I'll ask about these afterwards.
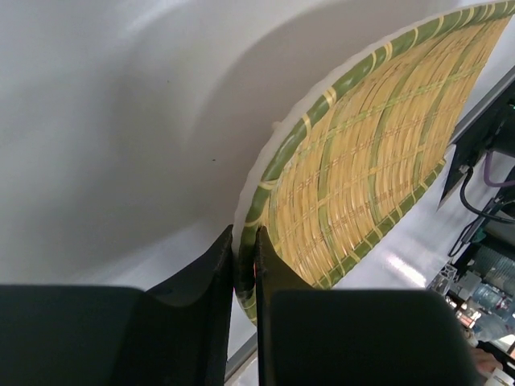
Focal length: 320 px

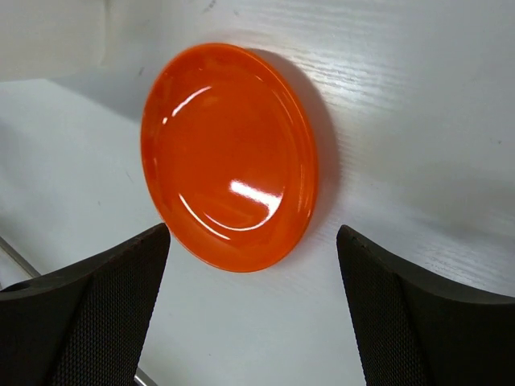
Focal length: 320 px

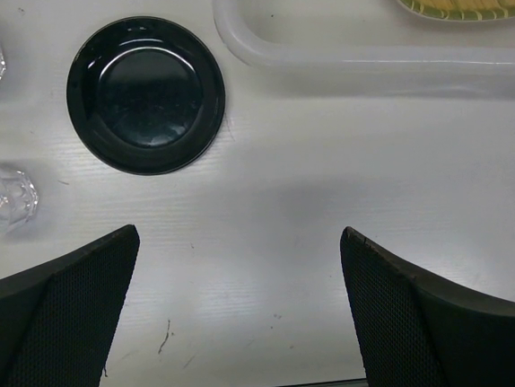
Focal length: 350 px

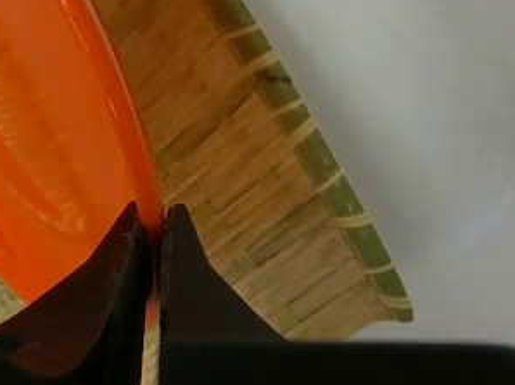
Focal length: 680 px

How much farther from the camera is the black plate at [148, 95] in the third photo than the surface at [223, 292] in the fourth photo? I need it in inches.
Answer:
9.8
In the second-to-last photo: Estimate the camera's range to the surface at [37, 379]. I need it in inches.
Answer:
3.1
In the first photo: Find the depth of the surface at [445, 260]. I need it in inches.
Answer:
27.1
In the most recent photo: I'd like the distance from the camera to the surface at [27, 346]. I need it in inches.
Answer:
2.9
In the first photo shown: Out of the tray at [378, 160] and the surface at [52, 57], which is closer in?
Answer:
surface at [52, 57]
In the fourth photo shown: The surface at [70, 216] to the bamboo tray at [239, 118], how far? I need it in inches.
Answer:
2.3
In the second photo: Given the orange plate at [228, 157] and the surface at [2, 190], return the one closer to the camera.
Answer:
orange plate at [228, 157]
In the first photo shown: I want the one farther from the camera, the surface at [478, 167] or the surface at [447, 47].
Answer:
surface at [478, 167]
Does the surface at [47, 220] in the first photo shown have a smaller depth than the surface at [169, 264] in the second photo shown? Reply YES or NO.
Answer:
YES.
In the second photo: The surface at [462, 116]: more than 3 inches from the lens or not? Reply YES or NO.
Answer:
YES.
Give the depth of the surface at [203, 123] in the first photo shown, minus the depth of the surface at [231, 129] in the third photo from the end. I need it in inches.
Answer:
-3.3
